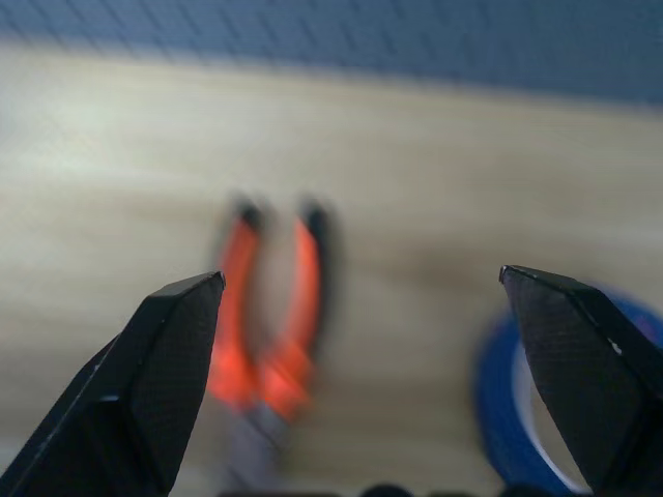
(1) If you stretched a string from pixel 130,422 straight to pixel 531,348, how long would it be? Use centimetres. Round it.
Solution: Approximately 8 centimeters.
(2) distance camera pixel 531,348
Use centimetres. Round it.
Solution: Approximately 9 centimeters.
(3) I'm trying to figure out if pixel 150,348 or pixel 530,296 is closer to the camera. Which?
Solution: Pixel 150,348.
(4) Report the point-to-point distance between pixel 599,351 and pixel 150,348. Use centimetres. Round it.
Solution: Approximately 8 centimeters.
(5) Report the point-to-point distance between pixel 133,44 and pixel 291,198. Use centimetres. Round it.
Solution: Approximately 15 centimeters.
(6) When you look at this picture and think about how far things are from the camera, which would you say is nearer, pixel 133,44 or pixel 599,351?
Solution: Pixel 599,351.
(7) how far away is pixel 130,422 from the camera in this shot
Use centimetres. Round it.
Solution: Approximately 6 centimeters.
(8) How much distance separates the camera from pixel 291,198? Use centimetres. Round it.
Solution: Approximately 22 centimeters.
